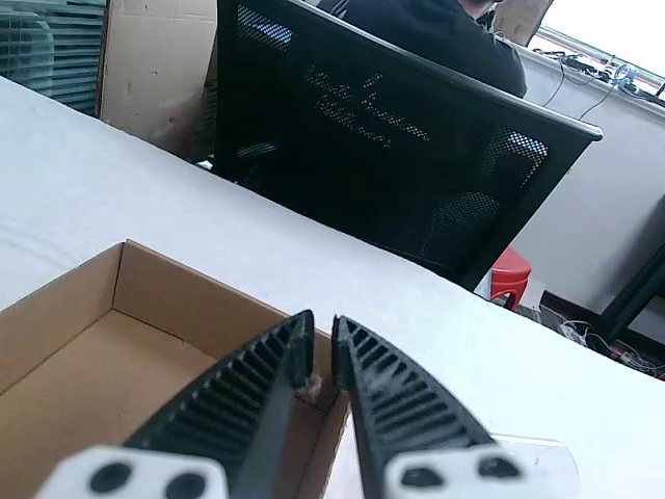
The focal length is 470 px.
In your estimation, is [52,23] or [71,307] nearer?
[71,307]

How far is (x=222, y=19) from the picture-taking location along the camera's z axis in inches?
22.18

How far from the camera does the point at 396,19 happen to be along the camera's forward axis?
0.630 m

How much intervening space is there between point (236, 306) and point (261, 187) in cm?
40.6

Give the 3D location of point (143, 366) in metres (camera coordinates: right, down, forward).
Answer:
(-0.107, 0.072, 0.277)

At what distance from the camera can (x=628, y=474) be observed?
0.321 m

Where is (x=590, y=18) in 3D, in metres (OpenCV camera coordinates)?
(0.910, -0.776, 1.623)

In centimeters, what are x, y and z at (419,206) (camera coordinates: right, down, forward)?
(11.9, -4.8, 60.0)

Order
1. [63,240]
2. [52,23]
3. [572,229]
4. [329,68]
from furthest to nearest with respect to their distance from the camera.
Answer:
[572,229]
[52,23]
[329,68]
[63,240]

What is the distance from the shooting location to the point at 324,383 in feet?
0.912

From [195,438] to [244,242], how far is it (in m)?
0.351

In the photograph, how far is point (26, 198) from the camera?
0.390 meters

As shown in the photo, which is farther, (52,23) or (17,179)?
(52,23)

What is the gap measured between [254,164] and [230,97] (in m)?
0.094

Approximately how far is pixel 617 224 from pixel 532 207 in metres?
1.373

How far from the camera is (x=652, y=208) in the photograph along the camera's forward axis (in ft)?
5.293

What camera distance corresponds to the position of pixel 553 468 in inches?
12.05

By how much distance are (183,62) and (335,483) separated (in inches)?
41.45

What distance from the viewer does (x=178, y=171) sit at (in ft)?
1.663

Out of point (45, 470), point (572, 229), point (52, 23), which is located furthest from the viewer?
point (572, 229)

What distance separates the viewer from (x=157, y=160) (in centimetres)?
51.2

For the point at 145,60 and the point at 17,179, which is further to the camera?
the point at 145,60

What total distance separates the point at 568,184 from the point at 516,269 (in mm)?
590
